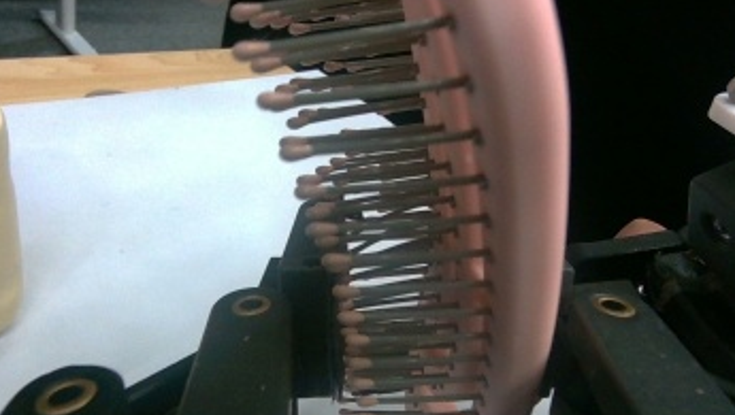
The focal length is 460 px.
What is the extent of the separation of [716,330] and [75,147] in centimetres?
36.2

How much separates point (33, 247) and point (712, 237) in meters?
0.305

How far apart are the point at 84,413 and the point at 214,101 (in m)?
0.413

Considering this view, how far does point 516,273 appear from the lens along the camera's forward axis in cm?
6.6

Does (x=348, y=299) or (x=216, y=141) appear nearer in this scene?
(x=348, y=299)

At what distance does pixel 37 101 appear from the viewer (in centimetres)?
36.7

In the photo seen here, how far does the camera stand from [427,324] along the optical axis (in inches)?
3.13

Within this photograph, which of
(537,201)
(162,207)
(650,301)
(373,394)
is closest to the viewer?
(537,201)

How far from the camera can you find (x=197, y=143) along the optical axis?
0.372 meters

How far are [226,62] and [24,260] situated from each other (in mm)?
360

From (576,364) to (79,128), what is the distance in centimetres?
36.6

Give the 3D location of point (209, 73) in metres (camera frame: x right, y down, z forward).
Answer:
(-0.173, -0.147, 0.506)

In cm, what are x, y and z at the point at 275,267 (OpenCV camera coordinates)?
(-1.8, 1.2, 9.1)

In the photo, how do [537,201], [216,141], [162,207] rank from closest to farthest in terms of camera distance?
[537,201] < [162,207] < [216,141]

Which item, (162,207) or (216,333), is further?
(162,207)

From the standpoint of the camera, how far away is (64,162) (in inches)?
11.95

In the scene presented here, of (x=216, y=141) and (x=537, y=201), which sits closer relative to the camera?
(x=537, y=201)

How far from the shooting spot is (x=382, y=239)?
78 millimetres

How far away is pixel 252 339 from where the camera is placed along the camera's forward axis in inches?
2.60

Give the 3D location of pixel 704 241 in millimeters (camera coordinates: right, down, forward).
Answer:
(102, 10, 140)

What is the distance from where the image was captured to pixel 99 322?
0.754 feet

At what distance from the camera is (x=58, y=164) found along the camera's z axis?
0.299 meters
